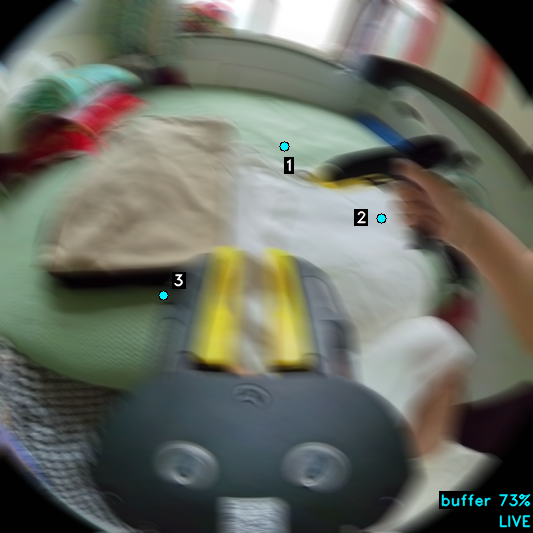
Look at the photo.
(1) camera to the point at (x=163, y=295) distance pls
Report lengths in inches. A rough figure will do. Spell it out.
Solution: Eight inches
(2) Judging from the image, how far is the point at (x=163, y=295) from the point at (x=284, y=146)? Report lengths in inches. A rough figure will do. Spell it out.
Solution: Eighteen inches
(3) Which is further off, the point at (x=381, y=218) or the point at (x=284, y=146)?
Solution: The point at (x=284, y=146)
